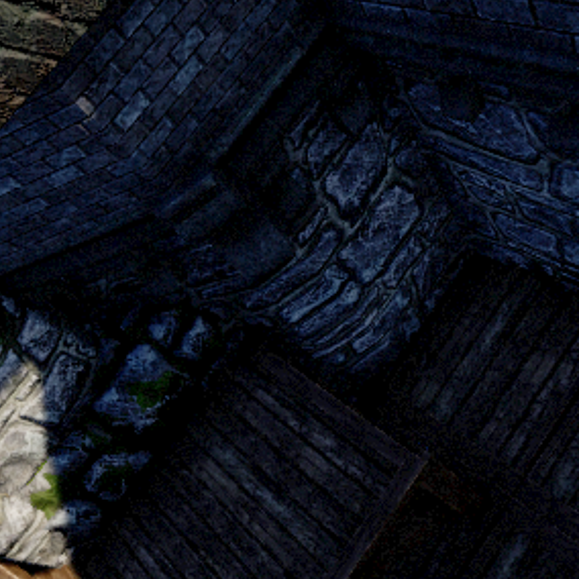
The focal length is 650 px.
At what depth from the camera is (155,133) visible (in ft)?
13.8

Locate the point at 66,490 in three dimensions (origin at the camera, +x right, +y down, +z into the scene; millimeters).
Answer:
(-2084, 1897, 6307)

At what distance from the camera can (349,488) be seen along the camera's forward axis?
547 cm

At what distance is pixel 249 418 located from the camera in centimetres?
632

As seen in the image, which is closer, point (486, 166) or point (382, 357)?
point (486, 166)

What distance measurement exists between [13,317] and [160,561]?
2.57m

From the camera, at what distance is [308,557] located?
537cm

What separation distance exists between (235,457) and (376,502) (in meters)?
1.53

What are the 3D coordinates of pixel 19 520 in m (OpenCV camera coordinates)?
(-2.41, 2.09, 6.05)

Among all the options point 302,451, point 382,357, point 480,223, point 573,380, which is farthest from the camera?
point 382,357

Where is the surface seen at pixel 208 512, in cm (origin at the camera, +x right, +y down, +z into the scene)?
(-72, 205, 605)

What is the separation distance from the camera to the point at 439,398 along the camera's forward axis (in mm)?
7629

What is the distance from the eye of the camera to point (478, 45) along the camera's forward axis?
12.2 ft

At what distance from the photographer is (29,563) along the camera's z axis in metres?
6.43

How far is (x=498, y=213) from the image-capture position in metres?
6.84

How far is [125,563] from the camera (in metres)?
6.24

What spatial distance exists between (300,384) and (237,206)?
2202mm

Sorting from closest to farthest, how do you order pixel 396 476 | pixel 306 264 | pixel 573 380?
pixel 396 476, pixel 306 264, pixel 573 380

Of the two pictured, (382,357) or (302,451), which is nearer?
(302,451)

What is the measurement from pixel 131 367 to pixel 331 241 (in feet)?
7.48

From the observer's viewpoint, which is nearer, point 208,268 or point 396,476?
point 396,476

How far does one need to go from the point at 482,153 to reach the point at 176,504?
14.4 ft

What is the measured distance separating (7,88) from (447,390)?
5.88 meters
